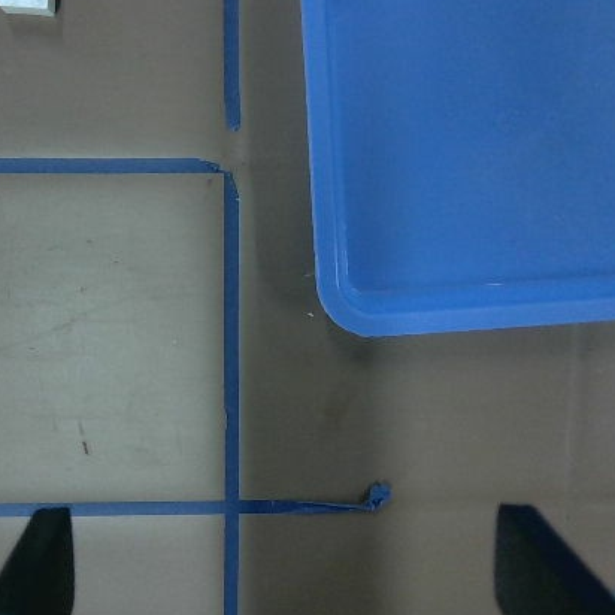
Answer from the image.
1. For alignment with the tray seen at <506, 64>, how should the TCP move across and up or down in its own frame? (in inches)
right 6.6, up 6.2
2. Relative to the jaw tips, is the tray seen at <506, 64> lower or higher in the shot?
higher
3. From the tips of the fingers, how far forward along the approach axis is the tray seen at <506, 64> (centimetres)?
31.0
